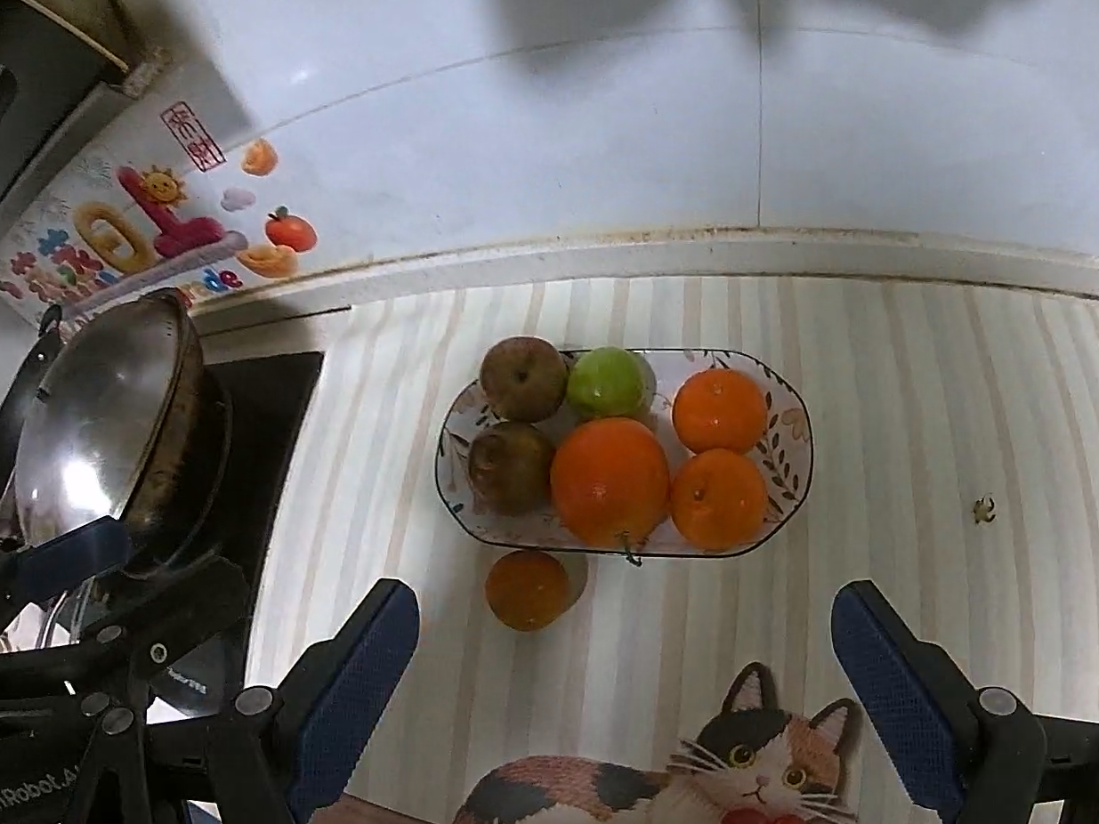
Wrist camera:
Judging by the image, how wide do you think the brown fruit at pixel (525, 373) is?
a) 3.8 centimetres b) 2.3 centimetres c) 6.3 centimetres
c
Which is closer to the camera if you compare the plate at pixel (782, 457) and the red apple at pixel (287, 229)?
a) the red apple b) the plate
b
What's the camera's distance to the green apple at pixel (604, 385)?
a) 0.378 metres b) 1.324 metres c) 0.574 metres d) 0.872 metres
a
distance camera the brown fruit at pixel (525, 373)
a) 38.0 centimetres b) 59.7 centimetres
a
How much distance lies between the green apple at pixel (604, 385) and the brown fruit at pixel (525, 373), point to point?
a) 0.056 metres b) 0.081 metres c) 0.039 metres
a
